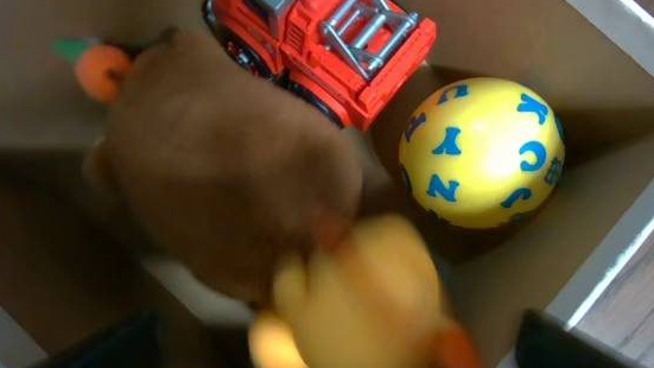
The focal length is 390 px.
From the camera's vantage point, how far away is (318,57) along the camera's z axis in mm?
150

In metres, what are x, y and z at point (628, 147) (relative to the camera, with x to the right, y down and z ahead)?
(0.102, -0.012, 0.128)

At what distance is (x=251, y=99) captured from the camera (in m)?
0.130

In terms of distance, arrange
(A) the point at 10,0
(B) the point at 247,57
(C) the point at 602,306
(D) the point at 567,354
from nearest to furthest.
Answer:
(D) the point at 567,354 < (A) the point at 10,0 < (B) the point at 247,57 < (C) the point at 602,306

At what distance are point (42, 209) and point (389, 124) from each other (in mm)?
162

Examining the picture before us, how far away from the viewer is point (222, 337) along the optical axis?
0.614 feet

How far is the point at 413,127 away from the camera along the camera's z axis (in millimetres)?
158

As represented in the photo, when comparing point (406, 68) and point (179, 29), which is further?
point (179, 29)

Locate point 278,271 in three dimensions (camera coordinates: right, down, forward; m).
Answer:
(-0.015, 0.028, 0.123)

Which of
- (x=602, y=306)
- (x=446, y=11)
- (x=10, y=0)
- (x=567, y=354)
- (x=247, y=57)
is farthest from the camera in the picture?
(x=602, y=306)

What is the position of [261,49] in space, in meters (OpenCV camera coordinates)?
(-0.027, -0.057, 0.163)

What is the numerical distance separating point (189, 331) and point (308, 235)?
3.54 inches

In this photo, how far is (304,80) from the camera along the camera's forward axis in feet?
0.526

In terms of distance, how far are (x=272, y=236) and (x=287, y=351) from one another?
0.036 meters

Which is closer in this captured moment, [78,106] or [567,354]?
[567,354]

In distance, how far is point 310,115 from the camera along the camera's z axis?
5.31 inches

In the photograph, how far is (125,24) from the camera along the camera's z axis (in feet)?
0.521

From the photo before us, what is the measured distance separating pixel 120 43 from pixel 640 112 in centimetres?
19.6

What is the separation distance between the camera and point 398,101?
0.193m

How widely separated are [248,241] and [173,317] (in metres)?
0.075

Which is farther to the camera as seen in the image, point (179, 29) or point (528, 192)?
point (179, 29)

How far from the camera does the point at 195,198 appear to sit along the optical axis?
0.416ft

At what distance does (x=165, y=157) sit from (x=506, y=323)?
0.391 ft
